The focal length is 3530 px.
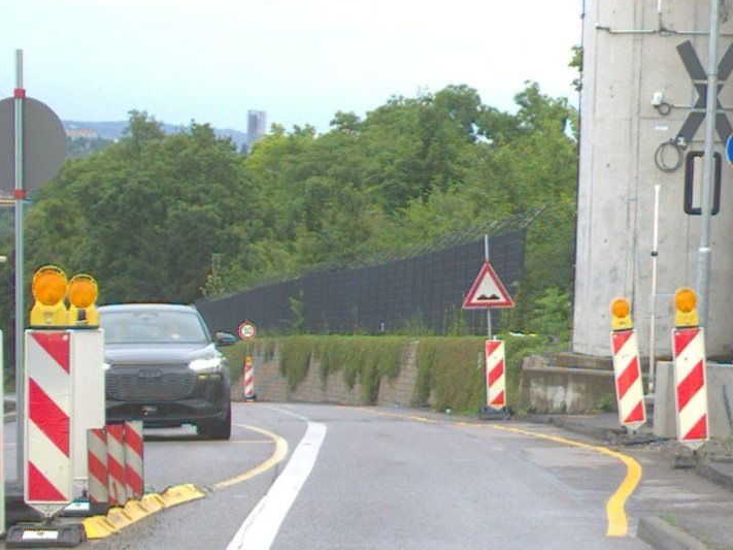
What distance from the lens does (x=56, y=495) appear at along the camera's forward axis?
21.0 metres

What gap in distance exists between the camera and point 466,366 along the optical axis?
254 ft

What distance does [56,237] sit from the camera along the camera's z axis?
22.2 m

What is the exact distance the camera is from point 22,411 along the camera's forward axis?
18198mm
